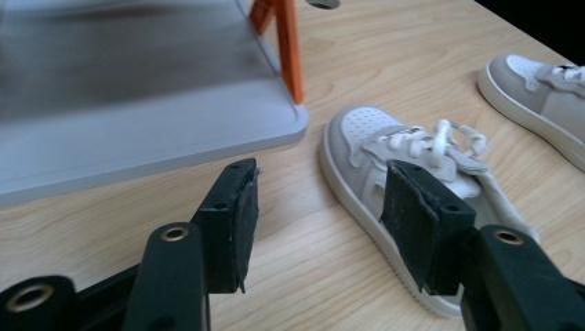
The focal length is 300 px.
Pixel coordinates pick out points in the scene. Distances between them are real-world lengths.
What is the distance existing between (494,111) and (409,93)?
0.308ft

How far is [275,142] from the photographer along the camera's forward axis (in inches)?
9.58

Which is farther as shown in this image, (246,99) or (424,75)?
(424,75)

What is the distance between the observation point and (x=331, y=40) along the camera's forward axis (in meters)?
0.349

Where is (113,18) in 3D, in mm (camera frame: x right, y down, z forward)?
(-183, -151, 304)

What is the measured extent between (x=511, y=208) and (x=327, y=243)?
11.1 cm

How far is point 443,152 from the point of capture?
17.0cm

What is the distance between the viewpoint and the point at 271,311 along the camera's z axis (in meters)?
0.176

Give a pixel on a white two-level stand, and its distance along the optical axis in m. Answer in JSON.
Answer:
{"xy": [138, 109], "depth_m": 0.238}

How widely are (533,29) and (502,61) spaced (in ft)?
0.977

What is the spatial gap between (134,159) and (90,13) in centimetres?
20.2

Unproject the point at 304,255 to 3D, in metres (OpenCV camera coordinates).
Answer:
(0.008, 0.059, 0.197)

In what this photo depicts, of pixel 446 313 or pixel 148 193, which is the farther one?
pixel 148 193

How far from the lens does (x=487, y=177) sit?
17.5cm

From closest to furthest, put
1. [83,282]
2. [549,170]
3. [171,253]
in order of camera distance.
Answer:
[171,253]
[83,282]
[549,170]

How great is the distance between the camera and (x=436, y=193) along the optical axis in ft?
0.256

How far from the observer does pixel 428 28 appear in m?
0.400

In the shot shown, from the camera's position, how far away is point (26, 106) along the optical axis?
0.224 metres
